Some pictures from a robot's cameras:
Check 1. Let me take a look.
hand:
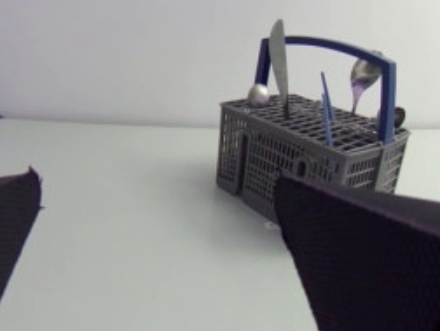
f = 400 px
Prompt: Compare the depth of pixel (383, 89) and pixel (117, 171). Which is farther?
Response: pixel (117, 171)

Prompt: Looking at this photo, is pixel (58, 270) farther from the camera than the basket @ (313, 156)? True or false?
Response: false

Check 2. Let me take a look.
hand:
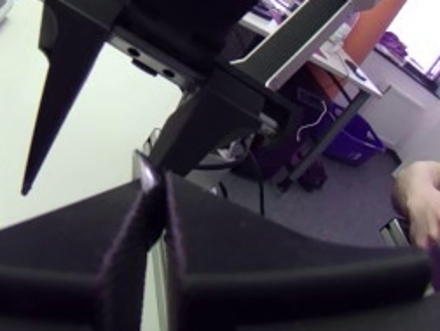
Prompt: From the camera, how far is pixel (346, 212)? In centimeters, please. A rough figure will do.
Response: 242 cm

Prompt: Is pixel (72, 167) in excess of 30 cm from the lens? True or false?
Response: true

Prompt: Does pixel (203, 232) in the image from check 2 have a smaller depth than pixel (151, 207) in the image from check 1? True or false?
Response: true

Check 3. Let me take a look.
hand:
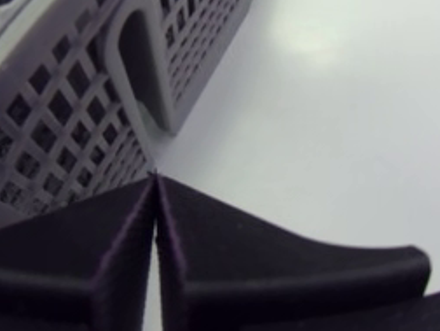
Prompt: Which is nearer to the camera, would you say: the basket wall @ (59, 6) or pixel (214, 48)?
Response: the basket wall @ (59, 6)

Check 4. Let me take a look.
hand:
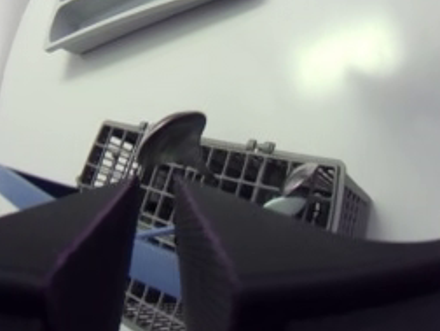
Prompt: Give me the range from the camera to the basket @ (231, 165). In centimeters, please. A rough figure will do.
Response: 26 cm

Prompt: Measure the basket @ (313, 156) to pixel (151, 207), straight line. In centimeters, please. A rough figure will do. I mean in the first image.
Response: 21 cm

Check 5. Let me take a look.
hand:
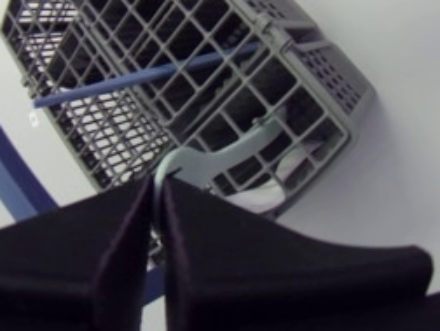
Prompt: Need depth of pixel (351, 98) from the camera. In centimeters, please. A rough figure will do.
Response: 20 cm

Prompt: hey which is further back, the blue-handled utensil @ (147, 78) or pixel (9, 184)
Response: the blue-handled utensil @ (147, 78)

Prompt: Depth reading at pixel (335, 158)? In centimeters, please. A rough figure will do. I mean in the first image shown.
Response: 39 cm

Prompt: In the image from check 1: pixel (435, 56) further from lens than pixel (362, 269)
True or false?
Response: true

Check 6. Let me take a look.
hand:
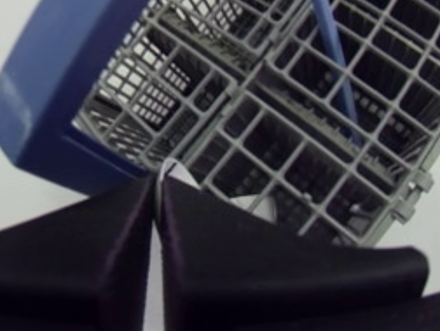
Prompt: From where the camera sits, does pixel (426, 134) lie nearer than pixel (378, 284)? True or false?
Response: false

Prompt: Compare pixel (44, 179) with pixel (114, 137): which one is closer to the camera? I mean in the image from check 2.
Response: pixel (44, 179)

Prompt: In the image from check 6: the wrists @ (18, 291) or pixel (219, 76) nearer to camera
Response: the wrists @ (18, 291)

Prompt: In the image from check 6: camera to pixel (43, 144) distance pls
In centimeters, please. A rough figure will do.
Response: 7 cm

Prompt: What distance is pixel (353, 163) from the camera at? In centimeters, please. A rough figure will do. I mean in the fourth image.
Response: 34 cm

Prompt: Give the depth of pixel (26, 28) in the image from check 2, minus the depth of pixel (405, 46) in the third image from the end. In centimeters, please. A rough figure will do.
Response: 24 cm

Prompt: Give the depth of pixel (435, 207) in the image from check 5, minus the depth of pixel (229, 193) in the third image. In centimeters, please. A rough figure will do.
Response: 10 cm

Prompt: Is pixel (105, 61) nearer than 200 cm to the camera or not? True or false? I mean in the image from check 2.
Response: true

